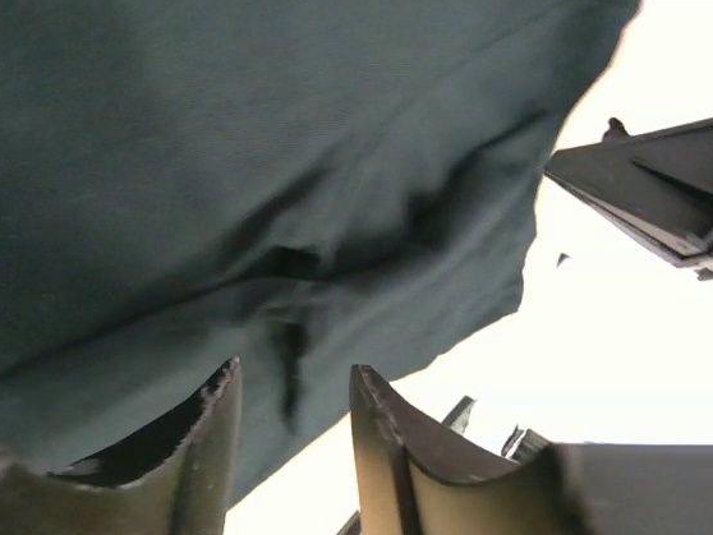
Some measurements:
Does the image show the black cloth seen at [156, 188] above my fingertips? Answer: yes
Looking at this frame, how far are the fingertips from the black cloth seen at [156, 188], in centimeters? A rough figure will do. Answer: 7 centimeters
